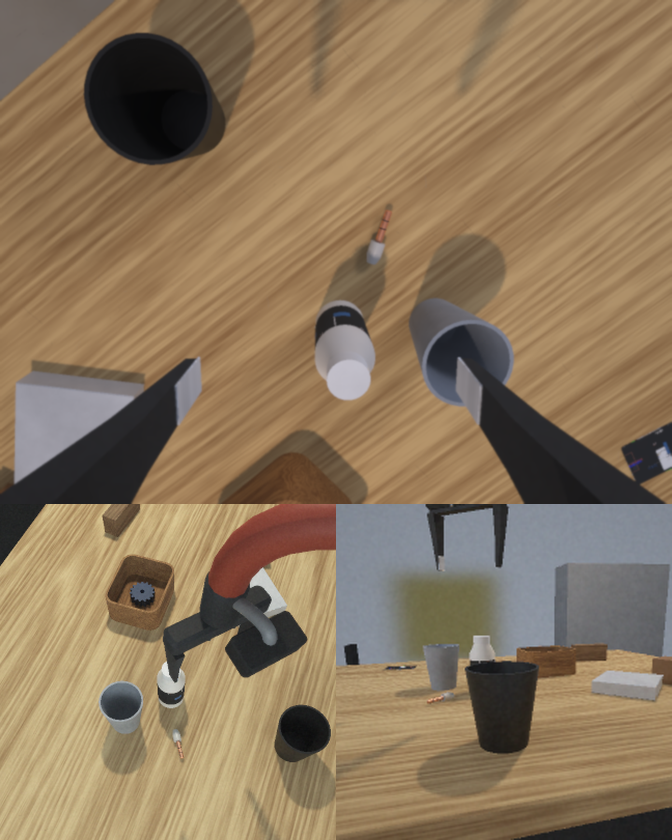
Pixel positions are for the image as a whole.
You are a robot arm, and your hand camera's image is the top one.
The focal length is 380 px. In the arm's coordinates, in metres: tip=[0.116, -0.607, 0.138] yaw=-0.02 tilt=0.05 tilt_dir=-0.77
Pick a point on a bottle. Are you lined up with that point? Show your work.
Bottle: pixel (343, 349)
Going straight down, the gripper lands at: (321, 260)
Error right in the picture ≈ 0.015 m
Error up in the picture ≈ -0.047 m
Picture right, in the arm's axes = (cos(yaw), sin(yaw)) = (cos(-0.02), sin(-0.02)) = (1.000, -0.020)
Picture up, in the arm's axes = (-sin(yaw), cos(yaw)) = (0.020, 1.000)
Move = error right · picture right + error up · picture up = 0.015 · (1.000, -0.020) + (-0.047) · (0.020, 1.000) = (0.014, -0.047) m
Goal = tip + move = (0.116, -0.607) + (0.014, -0.047) = (0.130, -0.654) m
Length of the move = √(0.014² + (-0.047)²) = 0.049 m
Lined up (within 0.02 m)? 0.049 ≥ 0.02, so no
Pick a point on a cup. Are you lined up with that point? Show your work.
Cup: pixel (455, 345)
Going straight down, the gripper lands at: (321, 260)
Error right in the picture ≈ 0.125 m
Error up in the picture ≈ -0.078 m
Picture right, in the arm's axes = (cos(yaw), sin(yaw)) = (cos(-0.02), sin(-0.02)) = (1.000, -0.020)
Picture up, in the arm's axes = (-sin(yaw), cos(yaw)) = (0.020, 1.000)
Move = error right · picture right + error up · picture up = 0.125 · (1.000, -0.020) + (-0.078) · (0.020, 1.000) = (0.123, -0.081) m
Goal = tip + move = (0.116, -0.607) + (0.123, -0.081) = (0.239, -0.688) m
Length of the move = √(0.123² + (-0.081)²) = 0.147 m
Lined up (within 0.02 m)? 0.147 ≥ 0.02, so no
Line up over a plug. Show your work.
Plug: pixel (377, 243)
Going straight down, the gripper lands at: (321, 260)
Error right in the picture ≈ 0.050 m
Error up in the picture ≈ 0.017 m
Picture right, in the arm's axes = (cos(yaw), sin(yaw)) = (cos(-0.02), sin(-0.02)) = (1.000, -0.020)
Picture up, in the arm's axes = (-sin(yaw), cos(yaw)) = (0.020, 1.000)
Move = error right · picture right + error up · picture up = 0.050 · (1.000, -0.020) + 0.017 · (0.020, 1.000) = (0.050, 0.016) m
Goal = tip + move = (0.116, -0.607) + (0.050, 0.016) = (0.166, -0.591) m
Length of the move = √(0.050² + 0.016²) = 0.052 m
Lined up to begin with (within 0.02 m)? 0.052 ≥ 0.02, so no
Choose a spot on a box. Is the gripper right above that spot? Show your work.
Box: pixel (62, 414)
Going straight down, the gripper lands at: (321, 260)
Error right in the picture ≈ -0.233 m
Error up in the picture ≈ -0.136 m
Picture right, in the arm's axes = (cos(yaw), sin(yaw)) = (cos(-0.02), sin(-0.02)) = (1.000, -0.020)
Picture up, in the arm's axes = (-sin(yaw), cos(yaw)) = (0.020, 1.000)
Move = error right · picture right + error up · picture up = -0.233 · (1.000, -0.020) + (-0.136) · (0.020, 1.000) = (-0.236, -0.131) m
Goal = tip + move = (0.116, -0.607) + (-0.236, -0.131) = (-0.120, -0.738) m
Length of the move = √((-0.236)² + (-0.131)²) = 0.270 m
Lined up (within 0.02 m)? 0.270 ≥ 0.02, so no
